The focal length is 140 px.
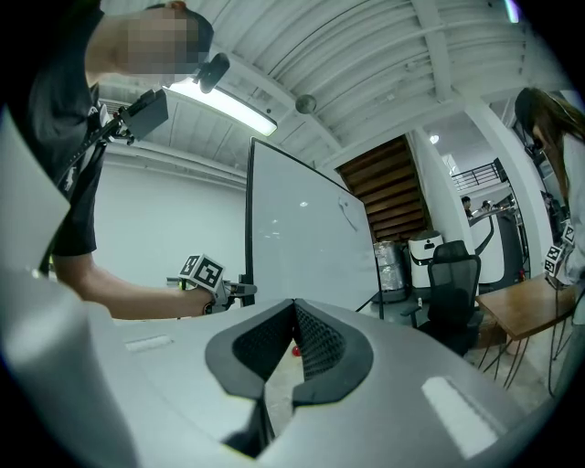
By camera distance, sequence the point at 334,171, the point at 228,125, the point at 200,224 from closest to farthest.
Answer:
1. the point at 228,125
2. the point at 200,224
3. the point at 334,171

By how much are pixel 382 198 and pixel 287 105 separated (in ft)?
7.599

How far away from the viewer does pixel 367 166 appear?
2096 mm

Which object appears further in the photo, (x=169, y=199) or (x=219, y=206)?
(x=219, y=206)

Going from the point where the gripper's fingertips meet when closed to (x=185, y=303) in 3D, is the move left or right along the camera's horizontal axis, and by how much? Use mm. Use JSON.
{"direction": "left", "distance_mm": 223}

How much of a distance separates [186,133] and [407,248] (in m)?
4.040

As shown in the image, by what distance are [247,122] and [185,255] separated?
1749 mm

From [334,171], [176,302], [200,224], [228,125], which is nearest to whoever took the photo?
[176,302]

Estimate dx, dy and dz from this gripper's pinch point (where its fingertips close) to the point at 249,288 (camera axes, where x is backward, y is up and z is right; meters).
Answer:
(-0.239, -0.095, -0.110)

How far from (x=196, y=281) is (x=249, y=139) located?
2049 millimetres

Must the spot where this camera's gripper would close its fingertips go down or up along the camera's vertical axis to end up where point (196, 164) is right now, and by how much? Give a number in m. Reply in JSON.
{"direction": "up", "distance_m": 1.019}

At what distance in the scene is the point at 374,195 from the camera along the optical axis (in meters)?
2.431

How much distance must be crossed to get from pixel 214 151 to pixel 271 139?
0.895 m

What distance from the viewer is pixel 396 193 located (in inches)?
85.60

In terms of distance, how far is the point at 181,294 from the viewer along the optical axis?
0.230m

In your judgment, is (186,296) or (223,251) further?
(223,251)

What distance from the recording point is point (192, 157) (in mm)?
1454

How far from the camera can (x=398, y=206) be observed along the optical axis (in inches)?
94.00

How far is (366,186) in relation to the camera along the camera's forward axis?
2.338m

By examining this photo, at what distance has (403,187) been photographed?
79.91 inches

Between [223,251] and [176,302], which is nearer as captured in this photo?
[176,302]

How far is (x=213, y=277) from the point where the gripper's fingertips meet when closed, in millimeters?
236

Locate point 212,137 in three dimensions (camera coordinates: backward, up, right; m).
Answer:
(-1.507, 1.307, -1.111)

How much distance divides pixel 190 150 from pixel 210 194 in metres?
0.758

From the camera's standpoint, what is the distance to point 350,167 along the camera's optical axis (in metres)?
2.127

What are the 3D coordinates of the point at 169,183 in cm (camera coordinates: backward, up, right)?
(-156.7, 73.5, -183.4)

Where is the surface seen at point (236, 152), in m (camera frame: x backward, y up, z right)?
(-1.844, 1.234, -0.876)
